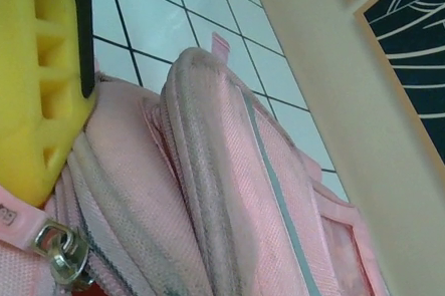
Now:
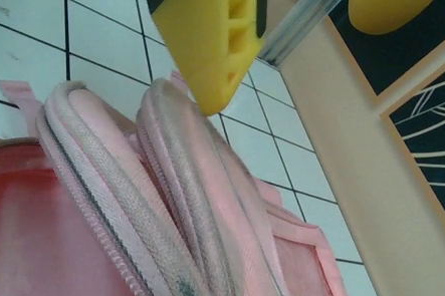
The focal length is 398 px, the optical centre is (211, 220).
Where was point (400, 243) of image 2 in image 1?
[372, 150]
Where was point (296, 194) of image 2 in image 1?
[269, 100]
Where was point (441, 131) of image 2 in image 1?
[418, 29]
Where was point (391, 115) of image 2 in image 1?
[365, 13]
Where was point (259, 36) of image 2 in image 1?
moved
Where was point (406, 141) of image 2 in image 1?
[381, 42]
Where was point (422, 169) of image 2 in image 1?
[396, 71]
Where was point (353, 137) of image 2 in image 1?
[324, 39]
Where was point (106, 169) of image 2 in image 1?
moved
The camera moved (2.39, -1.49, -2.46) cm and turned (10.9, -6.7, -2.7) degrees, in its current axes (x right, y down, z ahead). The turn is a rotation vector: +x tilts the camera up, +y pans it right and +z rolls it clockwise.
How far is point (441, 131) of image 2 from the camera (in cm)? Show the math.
In image 1: (418, 29)
Lens distortion: small
Without the rotation = (418, 29) rotated by (-10.9, 6.7, 2.7) degrees = (471, 116)
Parallax in x = 471 - 441 = 30 px
Pixels from centre = 471 - 211 = 260 px
Depth = (focal length * move right - pixels from centre * move ahead) / parallax = (398 * 2.39 - 260 * (-2.46)) / 30 = (951.22 - (-639.6)) / 30 = 1590.82 / 30 = 53.0 cm
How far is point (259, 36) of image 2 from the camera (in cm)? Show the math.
In image 1: it moved, so can't triangulate
Depth by eye ~ 16.9 cm
